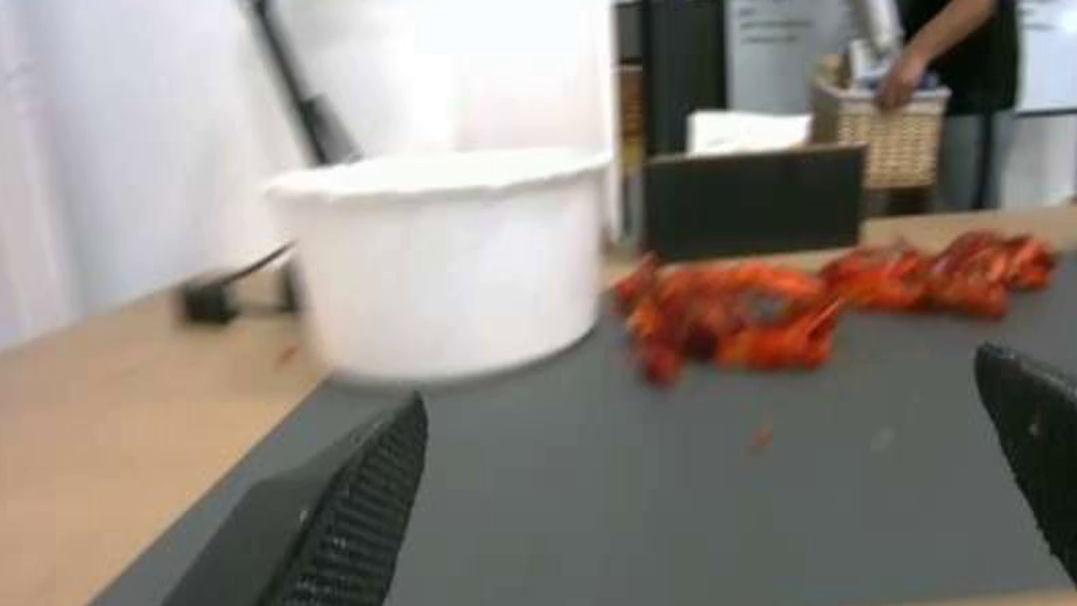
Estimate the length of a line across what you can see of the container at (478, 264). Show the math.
Actual size ≈ 17.9 cm
Opposite edges: (301, 277), (599, 256)
Size in the image = sqrt((599 - 301)^2 + (277 - 256)^2) = 299 px
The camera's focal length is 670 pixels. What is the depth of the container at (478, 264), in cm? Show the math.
Depth = focal length * actual size / size in the image = 670 * 17.9 / 299 = 40.1 cm
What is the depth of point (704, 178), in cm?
65.2
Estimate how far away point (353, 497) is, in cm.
9.3
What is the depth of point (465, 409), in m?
0.36
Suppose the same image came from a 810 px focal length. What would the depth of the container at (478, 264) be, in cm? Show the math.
Depth = focal length * actual size / size in the image = 810 * 17.9 / 299 = 48.5 cm
